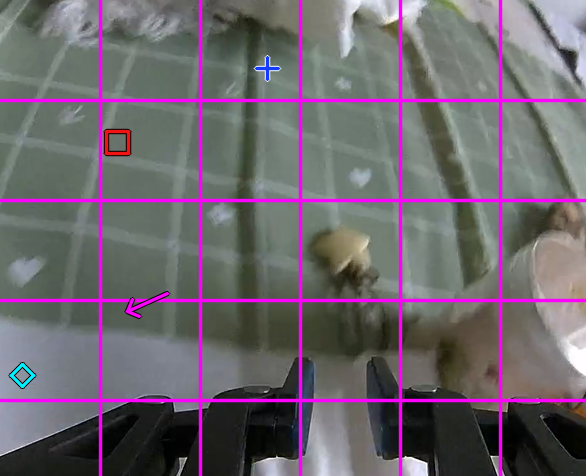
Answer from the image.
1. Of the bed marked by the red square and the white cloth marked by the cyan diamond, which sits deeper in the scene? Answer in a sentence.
The bed is further away.
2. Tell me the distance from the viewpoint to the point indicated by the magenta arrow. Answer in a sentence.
The point indicated by the magenta arrow sits about 0.204 metres away.
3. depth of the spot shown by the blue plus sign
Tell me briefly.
Depth: 0.339 metres.
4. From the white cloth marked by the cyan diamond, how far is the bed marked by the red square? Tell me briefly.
Somewhere around 0.140 metres.
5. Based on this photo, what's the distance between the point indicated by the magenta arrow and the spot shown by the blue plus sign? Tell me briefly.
Around 0.216 metres.
